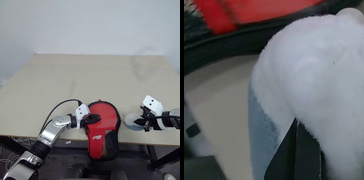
Query: Can you tell how far the soft grey-and-white plush charm at pixel (x=323, y=87) is from the camera? Round it. Answer in a sentence.
Result: The soft grey-and-white plush charm at pixel (x=323, y=87) appears at a camera distance of 7 cm.
Query: Can you tell how far the spot at pixel (x=208, y=90) is from the camera? Round it. Answer in a sentence.
Result: The spot at pixel (x=208, y=90) appears at a camera distance of 19 cm.
Query: Can you tell how far the spot at pixel (x=268, y=138) is from the camera? Round it. Answer in a sentence.
Result: The spot at pixel (x=268, y=138) appears at a camera distance of 10 cm.
Query: Can you tell how far the spot at pixel (x=315, y=22) is from the camera? Round it. Answer in a sentence.
Result: The spot at pixel (x=315, y=22) appears at a camera distance of 9 cm.
Query: Can you tell how far the spot at pixel (x=199, y=72) is from the camera? Round it. Answer in a sentence.
Result: The spot at pixel (x=199, y=72) appears at a camera distance of 20 cm.
Query: Can you tell how far the spot at pixel (x=305, y=58) is from the camera? Round it. Answer in a sentence.
Result: The spot at pixel (x=305, y=58) appears at a camera distance of 7 cm.
Query: Along the viewing direction, how far away is the spot at pixel (x=298, y=178)? Round it. Answer in a sentence.
Result: The spot at pixel (x=298, y=178) appears at a camera distance of 6 cm.
